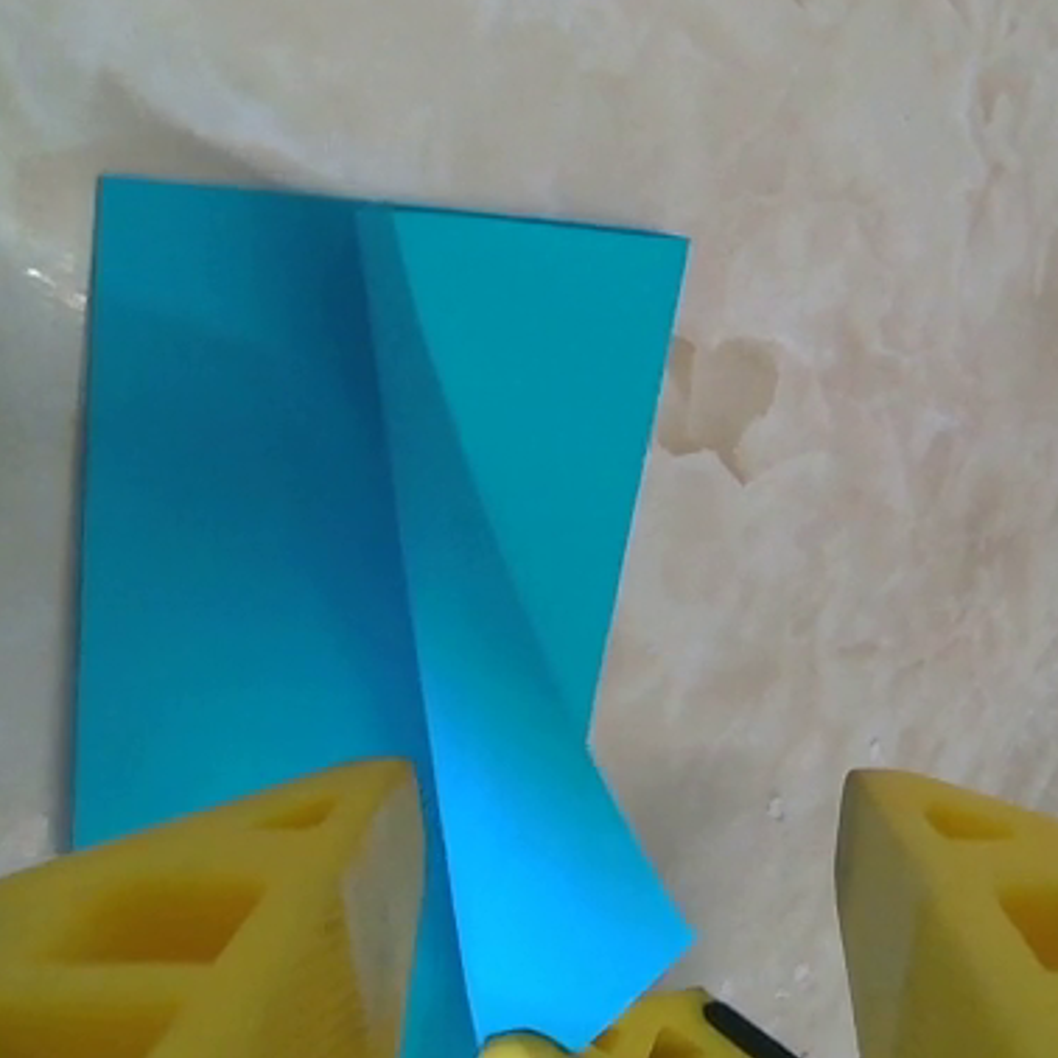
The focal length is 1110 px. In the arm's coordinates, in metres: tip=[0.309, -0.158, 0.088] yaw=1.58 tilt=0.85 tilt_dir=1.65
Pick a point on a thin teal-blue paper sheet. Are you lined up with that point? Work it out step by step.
Thin teal-blue paper sheet: pixel (370, 415)
Where the gripper would land, going straight down: (197, 541)
Offset right in the image ≈ 0.026 m
Offset up in the image ≈ 0.010 m
Image right, in the arm's axes = (cos(yaw), sin(yaw)) = (cos(1.58), sin(1.58)) = (-0.009, 1.000)
Image up, in the arm's axes = (-sin(yaw), cos(yaw)) = (-1.000, -0.009)
Move = offset right × image right + offset up × image up = 0.026 × (-0.009, 1.000) + 0.010 × (-1.000, -0.009) = (-0.010, 0.026) m
New position = tip + move = (0.309, -0.158) + (-0.010, 0.026) = (0.299, -0.132) m
Distance to move = √((-0.010)² + 0.026²) = 0.028 m
Lined up (within 0.02 m)? 0.028 ≥ 0.02, so no
